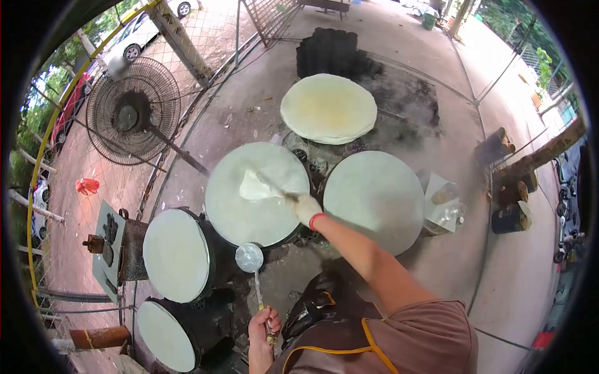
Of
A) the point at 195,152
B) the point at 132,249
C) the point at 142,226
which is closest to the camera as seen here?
the point at 132,249

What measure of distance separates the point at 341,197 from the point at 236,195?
367mm

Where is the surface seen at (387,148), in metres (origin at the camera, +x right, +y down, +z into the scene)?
(0.810, -0.390, 1.633)

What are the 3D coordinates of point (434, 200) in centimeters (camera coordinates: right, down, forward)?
(79.4, 6.5, 94.0)

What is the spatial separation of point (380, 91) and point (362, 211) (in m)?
1.639

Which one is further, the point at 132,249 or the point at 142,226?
the point at 142,226

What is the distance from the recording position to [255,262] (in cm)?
58.6

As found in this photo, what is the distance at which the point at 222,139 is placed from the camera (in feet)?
5.880

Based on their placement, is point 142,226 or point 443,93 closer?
point 142,226

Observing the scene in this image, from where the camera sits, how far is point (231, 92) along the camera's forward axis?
2.011m

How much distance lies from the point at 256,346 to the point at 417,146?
189.0cm

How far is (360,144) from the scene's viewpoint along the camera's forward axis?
5.487ft

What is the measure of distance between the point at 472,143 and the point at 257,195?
2.502m

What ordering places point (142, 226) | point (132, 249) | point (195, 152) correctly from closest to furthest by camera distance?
1. point (132, 249)
2. point (142, 226)
3. point (195, 152)

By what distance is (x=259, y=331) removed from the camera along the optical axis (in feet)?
1.093

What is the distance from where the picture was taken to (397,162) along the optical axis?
26.33 inches

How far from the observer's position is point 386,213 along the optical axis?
61.2 cm

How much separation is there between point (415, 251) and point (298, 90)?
1.398m

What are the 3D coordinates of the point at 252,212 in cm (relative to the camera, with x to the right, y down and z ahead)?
(-16.7, 7.6, 63.8)

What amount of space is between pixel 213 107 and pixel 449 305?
7.917 ft

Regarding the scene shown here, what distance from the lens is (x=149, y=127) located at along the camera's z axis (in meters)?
0.622

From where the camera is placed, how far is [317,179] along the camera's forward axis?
1.029m
